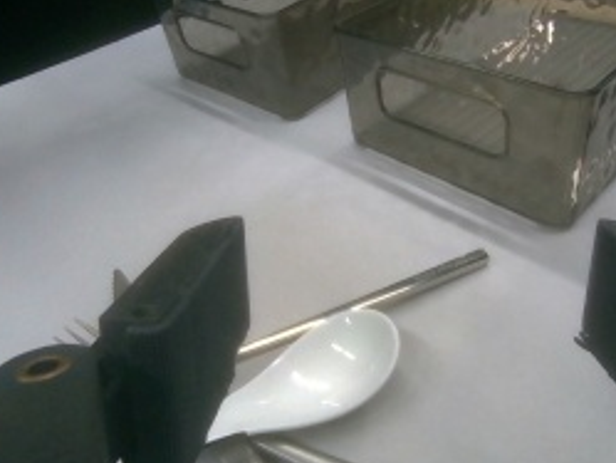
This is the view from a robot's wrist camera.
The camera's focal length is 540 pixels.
The surface at x=426, y=139 and the spoon located at x=322, y=370 are 0.14 m apart.
The spoon located at x=322, y=370 appears at a camera distance of 0.22 m.
Comparing how far the surface at x=533, y=427 and the surface at x=426, y=139 are from the camera, the farther is the surface at x=426, y=139.
The depth of the surface at x=340, y=134 minus the depth of the surface at x=520, y=454 comes out to 0.18 m.
Looking through the camera, the surface at x=570, y=221 is about 0.25 m away.
Taking depth into account, the surface at x=374, y=285 and the surface at x=570, y=221 are 0.10 m apart.
From the lens, the surface at x=411, y=214 is about 0.29 m away.
